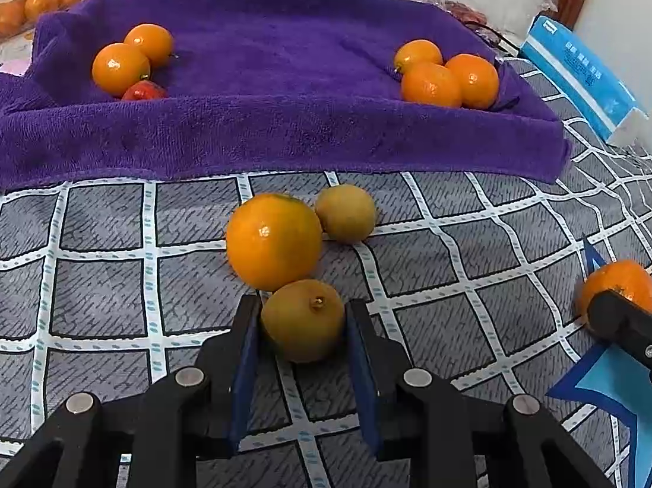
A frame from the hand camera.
how far is it the small red fruit at 143,91 to the purple towel-lined tray at 249,137
Use m. Roughly is fine. about 0.06m
In this image, is the small yellow-green fruit at 303,319 narrower than 0.05m? Yes or no? yes
Which is the far one, the small yellow-green fruit at 303,319 or the small red fruit at 143,91? the small red fruit
